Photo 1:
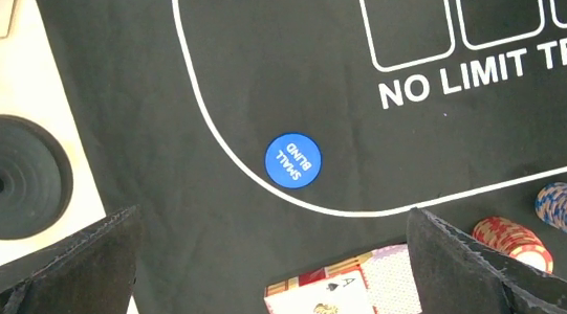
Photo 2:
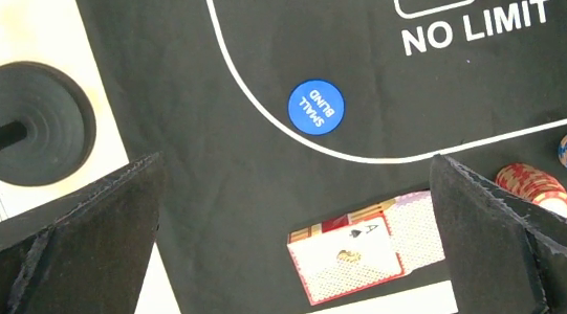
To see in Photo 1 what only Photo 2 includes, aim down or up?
down
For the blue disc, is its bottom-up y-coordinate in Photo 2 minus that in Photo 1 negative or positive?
positive
